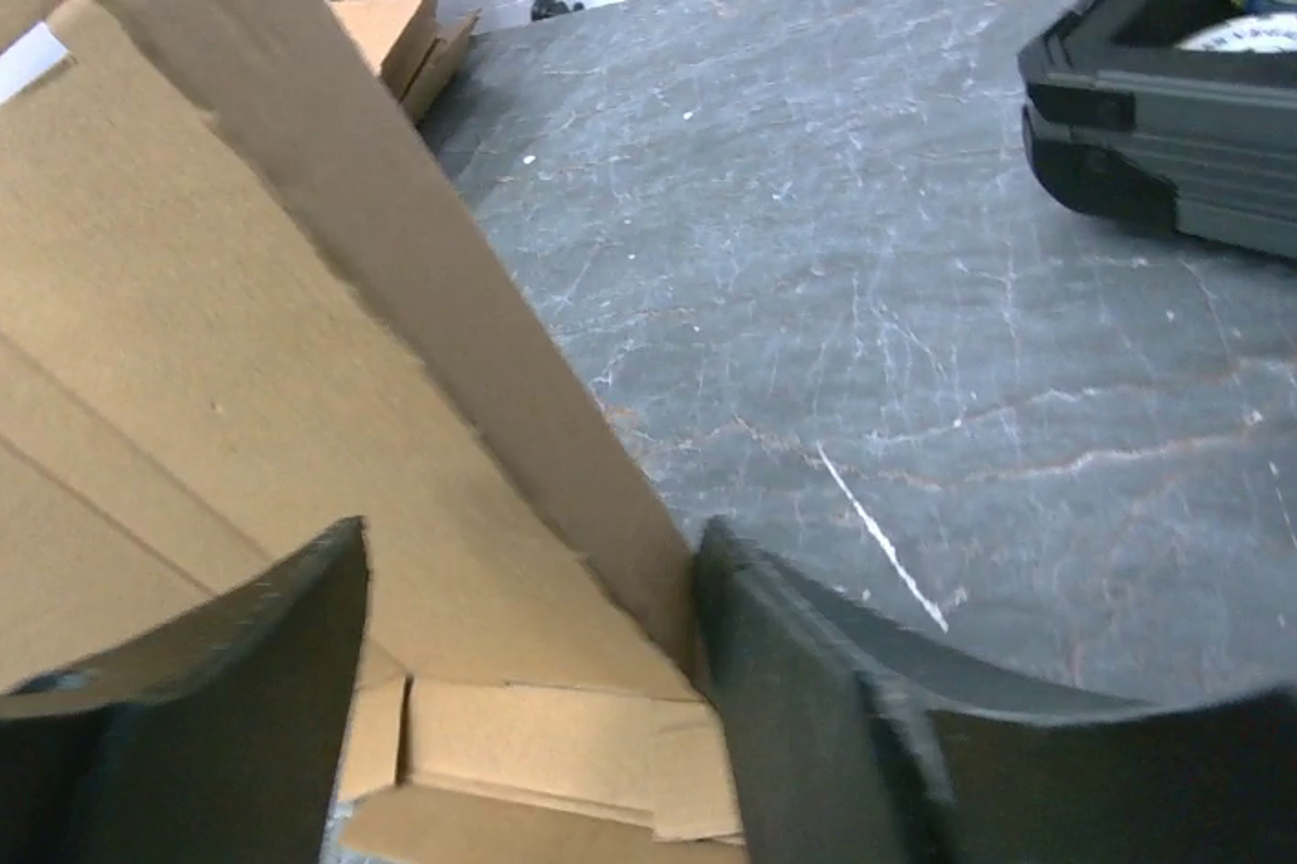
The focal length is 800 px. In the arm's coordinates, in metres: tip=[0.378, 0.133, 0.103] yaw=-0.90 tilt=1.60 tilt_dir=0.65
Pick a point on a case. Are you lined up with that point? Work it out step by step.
Case: at (1173, 132)
Going straight down, the gripper lands at: (696, 704)
Gap right in the image ≈ 0.149 m
Gap up in the image ≈ 0.091 m
Image right, in the arm's axes = (cos(yaw), sin(yaw)) = (cos(-0.90), sin(-0.90)) = (0.622, -0.783)
Image up, in the arm's axes = (-sin(yaw), cos(yaw)) = (0.783, 0.622)
Move = gap right · image right + gap up · image up = 0.149 · (0.622, -0.783) + 0.091 · (0.783, 0.622) = (0.164, -0.060) m
Target = tip + move = (0.378, 0.133) + (0.164, -0.060) = (0.542, 0.073) m
Length of the move = √(0.164² + (-0.060)²) = 0.175 m
Lined up (within 0.02 m)? 0.175 ≥ 0.02, so no
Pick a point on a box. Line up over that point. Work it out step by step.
Box: at (162, 340)
Going straight down, the gripper lands at: (696, 704)
Gap right in the image ≈ -0.055 m
Gap up in the image ≈ 0.032 m
Image right, in the arm's axes = (cos(yaw), sin(yaw)) = (cos(-0.90), sin(-0.90)) = (0.622, -0.783)
Image up, in the arm's axes = (-sin(yaw), cos(yaw)) = (0.783, 0.622)
Move = gap right · image right + gap up · image up = -0.055 · (0.622, -0.783) + 0.032 · (0.783, 0.622) = (-0.009, 0.063) m
Target = tip + move = (0.378, 0.133) + (-0.009, 0.063) = (0.369, 0.196) m
Length of the move = √((-0.009)² + 0.063²) = 0.064 m
Already lined up (within 0.02 m)? 0.064 ≥ 0.02, so no
